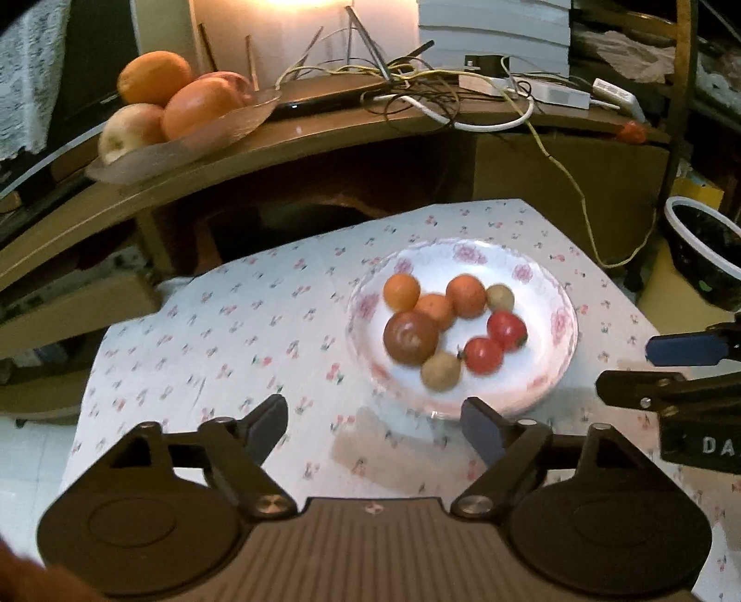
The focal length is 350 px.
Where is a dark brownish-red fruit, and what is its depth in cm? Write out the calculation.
Pixel: (411, 338)
Edge pixels: (401, 364), (420, 310)
Apparent size = √((420 - 401)² + (364 - 310)²) = 57 px
True size ≈ 4.0 cm
Depth = focal length × true size / apparent size = 350 × 4.0 / 57 = 24.6 cm
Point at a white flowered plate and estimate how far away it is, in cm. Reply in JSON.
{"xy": [563, 320], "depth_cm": 24.6}
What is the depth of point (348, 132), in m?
0.321
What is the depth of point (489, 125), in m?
0.352
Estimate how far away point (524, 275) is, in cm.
29.0
